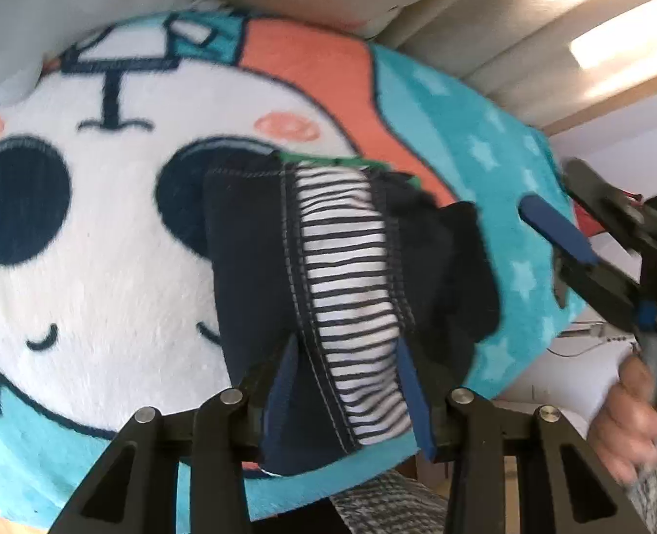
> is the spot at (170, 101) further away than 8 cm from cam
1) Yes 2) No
1
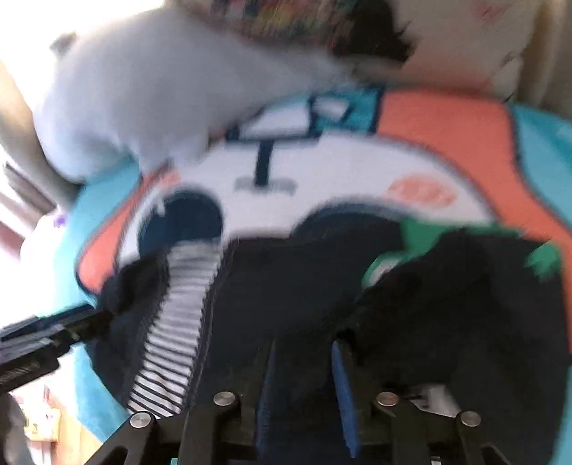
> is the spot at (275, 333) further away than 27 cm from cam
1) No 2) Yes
1
